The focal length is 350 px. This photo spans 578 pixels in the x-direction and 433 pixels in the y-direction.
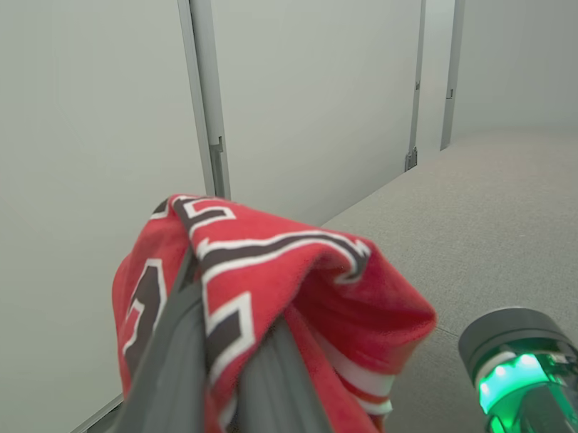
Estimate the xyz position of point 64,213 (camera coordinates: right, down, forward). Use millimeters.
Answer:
(-340, -5, 483)

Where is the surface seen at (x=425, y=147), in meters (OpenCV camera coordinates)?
(0.569, -0.299, 1.605)

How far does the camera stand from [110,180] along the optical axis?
0.533m

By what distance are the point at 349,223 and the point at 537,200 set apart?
305 millimetres

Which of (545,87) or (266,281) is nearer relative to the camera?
(266,281)

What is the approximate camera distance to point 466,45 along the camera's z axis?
1.350m

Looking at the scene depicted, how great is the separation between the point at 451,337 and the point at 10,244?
572mm

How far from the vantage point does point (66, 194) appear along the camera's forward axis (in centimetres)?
48.0

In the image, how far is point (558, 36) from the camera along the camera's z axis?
46.92 inches

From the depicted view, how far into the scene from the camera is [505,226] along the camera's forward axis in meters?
0.577

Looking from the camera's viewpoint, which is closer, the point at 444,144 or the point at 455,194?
the point at 455,194

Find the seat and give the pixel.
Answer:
(522, 216)

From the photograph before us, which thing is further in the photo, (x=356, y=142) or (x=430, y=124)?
(x=430, y=124)

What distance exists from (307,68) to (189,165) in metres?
0.436

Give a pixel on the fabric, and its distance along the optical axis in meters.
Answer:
(273, 272), 0.067 meters

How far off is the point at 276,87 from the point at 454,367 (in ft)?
2.157

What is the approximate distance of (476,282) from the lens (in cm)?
47.0

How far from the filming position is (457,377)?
16.22 inches

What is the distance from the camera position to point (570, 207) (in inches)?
24.18
